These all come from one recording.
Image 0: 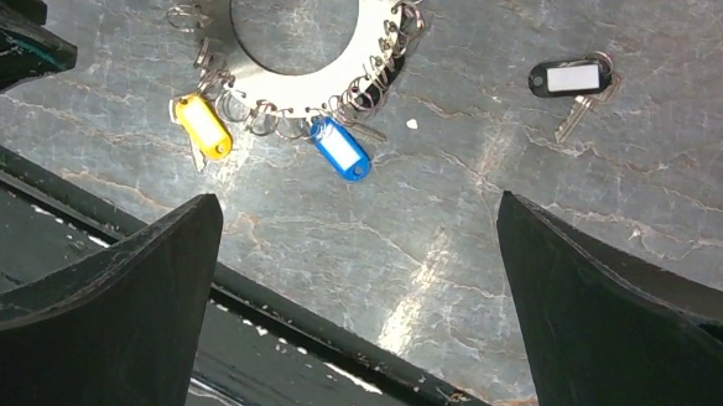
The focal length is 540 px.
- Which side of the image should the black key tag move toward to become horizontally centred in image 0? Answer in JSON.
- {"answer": "left"}
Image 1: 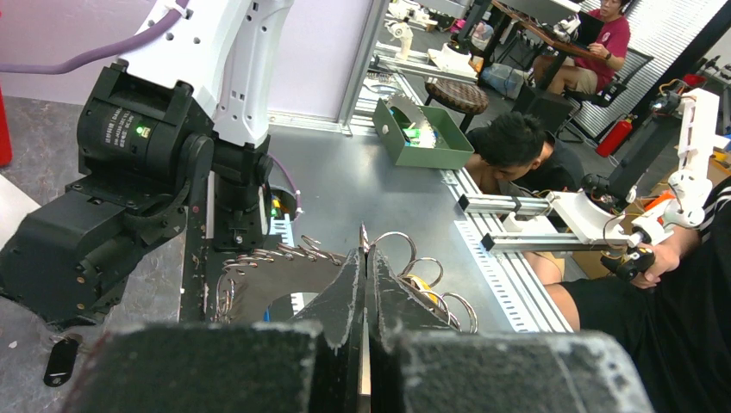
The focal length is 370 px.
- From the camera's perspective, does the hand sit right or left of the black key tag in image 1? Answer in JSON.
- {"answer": "right"}
